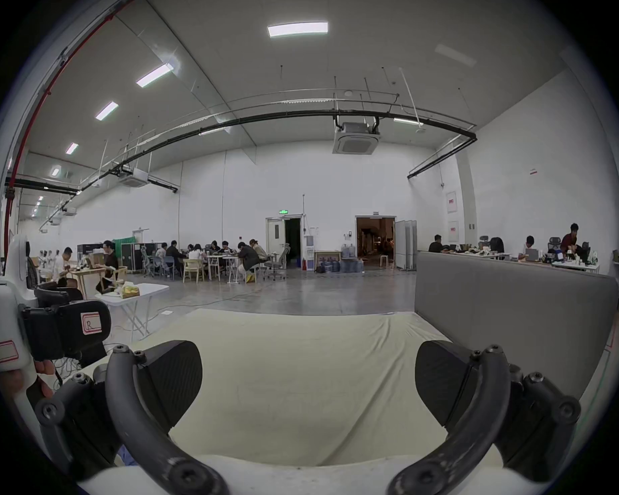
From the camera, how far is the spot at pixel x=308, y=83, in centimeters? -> Around 379.0 cm
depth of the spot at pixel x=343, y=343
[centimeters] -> Around 104.6 cm
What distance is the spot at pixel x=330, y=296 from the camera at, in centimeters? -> Around 388.5 cm
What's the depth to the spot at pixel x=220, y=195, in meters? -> Around 7.415 m
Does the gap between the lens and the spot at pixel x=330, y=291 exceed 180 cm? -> Yep
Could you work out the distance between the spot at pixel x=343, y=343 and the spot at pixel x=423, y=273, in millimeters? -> Around 832 mm
